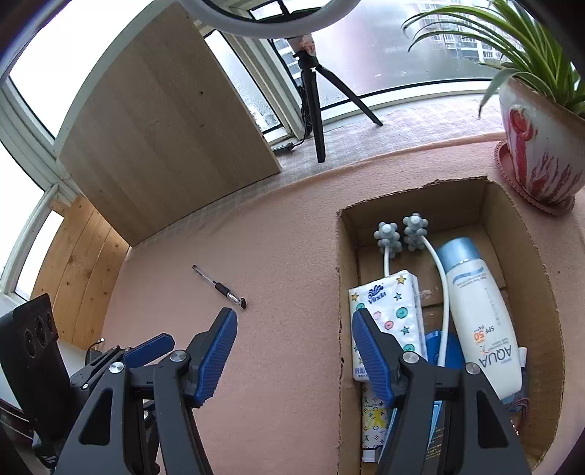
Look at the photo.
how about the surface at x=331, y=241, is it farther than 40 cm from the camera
no

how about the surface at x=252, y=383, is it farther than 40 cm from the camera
no

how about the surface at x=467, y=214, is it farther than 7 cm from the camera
yes

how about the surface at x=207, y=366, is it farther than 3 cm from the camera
yes

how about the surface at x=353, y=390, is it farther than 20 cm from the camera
no

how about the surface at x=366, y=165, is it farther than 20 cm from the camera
yes

